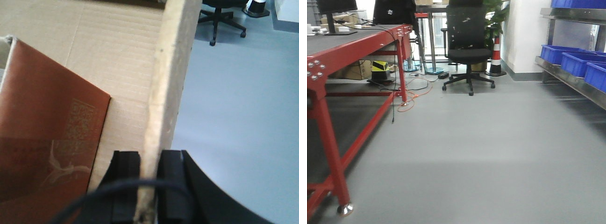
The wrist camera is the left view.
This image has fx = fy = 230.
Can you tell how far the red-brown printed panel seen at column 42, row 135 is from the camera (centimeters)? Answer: About 18.3 centimeters
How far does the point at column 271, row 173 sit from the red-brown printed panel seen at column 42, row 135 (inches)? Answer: About 43.3 inches
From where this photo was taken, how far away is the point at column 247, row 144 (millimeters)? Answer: About 1157 millimeters
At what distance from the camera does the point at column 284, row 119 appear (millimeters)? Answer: About 1219 millimeters
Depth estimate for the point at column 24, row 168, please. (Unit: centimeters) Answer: About 17.1 centimeters
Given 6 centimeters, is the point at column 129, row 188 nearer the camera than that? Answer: No
